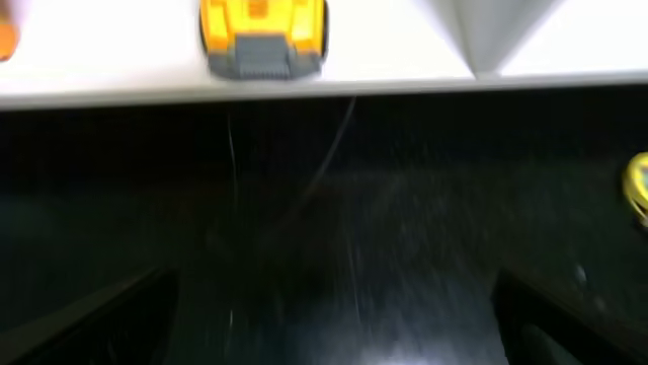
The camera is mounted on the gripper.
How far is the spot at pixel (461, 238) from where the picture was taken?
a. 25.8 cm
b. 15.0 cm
a. 25.8 cm
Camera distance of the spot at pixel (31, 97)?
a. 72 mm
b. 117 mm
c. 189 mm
c. 189 mm
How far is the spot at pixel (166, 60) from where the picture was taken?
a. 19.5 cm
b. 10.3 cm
a. 19.5 cm
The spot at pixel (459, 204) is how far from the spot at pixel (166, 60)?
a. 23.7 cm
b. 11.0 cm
a. 23.7 cm
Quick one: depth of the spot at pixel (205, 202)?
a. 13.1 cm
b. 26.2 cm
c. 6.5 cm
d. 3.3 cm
b. 26.2 cm
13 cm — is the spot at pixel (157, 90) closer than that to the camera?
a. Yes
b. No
b. No
